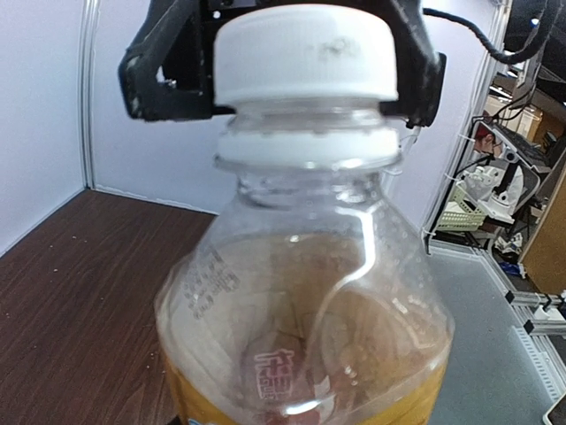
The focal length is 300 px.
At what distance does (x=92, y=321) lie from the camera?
1.261ft

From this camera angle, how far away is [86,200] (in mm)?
671

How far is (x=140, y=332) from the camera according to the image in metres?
0.398

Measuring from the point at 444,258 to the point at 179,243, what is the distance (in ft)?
2.287

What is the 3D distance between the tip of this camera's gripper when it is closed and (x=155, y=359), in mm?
364

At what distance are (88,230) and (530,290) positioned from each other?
9.797 ft

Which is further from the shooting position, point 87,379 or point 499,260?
point 499,260

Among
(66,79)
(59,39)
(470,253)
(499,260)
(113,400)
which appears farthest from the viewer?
(499,260)

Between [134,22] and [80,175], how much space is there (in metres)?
0.463

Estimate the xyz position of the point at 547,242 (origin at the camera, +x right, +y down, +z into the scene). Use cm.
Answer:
(238.6, 19.0, 204.2)

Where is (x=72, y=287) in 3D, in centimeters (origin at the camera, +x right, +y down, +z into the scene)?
(-39.4, 11.8, 42.8)

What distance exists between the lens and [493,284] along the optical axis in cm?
68.6

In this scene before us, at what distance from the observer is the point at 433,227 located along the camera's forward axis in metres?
0.771

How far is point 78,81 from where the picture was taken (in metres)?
0.605

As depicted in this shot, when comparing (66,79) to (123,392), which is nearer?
(123,392)

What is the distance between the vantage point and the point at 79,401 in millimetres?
270

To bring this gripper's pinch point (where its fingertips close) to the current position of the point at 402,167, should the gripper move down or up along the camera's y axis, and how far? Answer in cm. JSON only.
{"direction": "up", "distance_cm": 18.8}

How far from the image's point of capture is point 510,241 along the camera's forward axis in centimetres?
255.6

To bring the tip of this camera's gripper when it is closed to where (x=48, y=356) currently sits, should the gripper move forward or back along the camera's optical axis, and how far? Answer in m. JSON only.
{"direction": "forward", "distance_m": 0.211}

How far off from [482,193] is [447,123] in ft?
2.059

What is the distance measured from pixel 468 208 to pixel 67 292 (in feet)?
3.863

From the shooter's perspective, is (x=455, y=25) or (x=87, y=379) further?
(x=455, y=25)

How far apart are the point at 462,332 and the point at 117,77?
1022mm

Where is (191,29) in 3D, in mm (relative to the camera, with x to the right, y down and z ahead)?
(-41, -79, 100)

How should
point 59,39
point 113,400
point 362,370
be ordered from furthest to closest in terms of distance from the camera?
point 59,39
point 113,400
point 362,370

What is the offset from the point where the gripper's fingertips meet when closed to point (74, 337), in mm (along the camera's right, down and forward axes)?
(-331, 124, 255)

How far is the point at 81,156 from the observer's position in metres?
0.711
